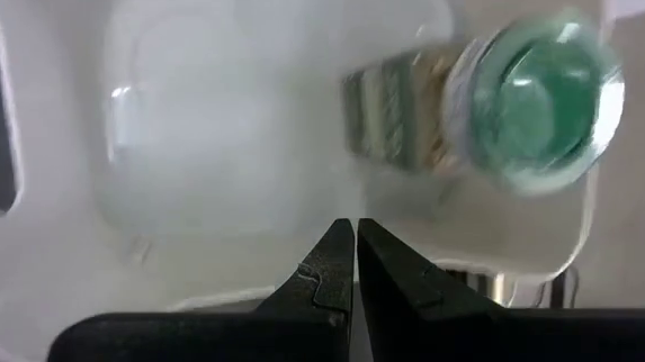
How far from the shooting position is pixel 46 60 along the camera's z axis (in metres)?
0.12

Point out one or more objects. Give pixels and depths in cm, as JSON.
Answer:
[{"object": "green-lidded jar", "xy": [498, 103], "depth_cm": 8.5}, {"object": "bin", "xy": [194, 109], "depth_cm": 16.5}]

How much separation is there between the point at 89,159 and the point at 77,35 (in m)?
0.05

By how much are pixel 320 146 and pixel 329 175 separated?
0.02 meters

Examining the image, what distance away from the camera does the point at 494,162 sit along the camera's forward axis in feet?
0.29

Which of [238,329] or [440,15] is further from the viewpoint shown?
[440,15]

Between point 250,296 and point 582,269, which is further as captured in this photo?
point 582,269

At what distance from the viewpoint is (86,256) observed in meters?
0.13

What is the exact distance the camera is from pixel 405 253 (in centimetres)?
8.1

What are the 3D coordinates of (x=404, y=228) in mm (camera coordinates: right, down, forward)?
(41, 24, 183)

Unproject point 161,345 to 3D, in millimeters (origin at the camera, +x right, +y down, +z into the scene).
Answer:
(-15, 16, 35)

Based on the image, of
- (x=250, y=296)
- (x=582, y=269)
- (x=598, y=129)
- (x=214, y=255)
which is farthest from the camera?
(x=582, y=269)

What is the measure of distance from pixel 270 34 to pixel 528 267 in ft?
0.49

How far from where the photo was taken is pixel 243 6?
16.4cm

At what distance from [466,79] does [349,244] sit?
4.9 centimetres

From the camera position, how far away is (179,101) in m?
0.16

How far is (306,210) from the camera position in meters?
0.19

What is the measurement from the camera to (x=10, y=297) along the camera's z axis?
92mm
